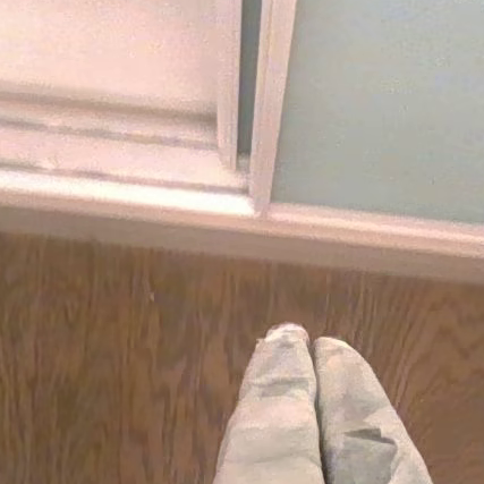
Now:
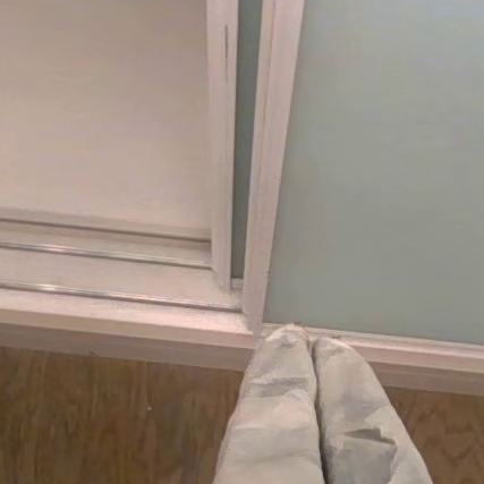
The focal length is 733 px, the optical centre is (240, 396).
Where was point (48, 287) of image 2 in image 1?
[46, 166]
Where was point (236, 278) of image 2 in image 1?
[242, 156]
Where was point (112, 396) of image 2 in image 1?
[114, 282]
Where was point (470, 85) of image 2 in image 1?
out of view
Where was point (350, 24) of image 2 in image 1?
out of view
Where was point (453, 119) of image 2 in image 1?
out of view
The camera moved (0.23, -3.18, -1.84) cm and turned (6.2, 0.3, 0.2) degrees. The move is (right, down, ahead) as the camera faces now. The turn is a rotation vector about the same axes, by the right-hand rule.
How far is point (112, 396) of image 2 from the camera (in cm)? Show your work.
In image 1: (114, 282)
Lens distortion: small
With the camera's turn undone = (114, 282) rotated by (-6.2, -0.3, -0.2) degrees = (111, 363)
Disparity in y = 363 - 396 = -33 px
Pixels from centre = 363 - 396 = -33 px
Depth = (focal length * move down - pixels from centre * move ahead) / disparity = (733 * (-3.18) - (-33) * (-1.84)) / (-33) = (-2330.94 - 60.72) / (-33) = -2391.66 / (-33) = 72.5 cm
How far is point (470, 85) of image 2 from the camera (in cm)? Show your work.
In image 1: out of view, so can't triangulate
Estimated depth ~ 36.3 cm
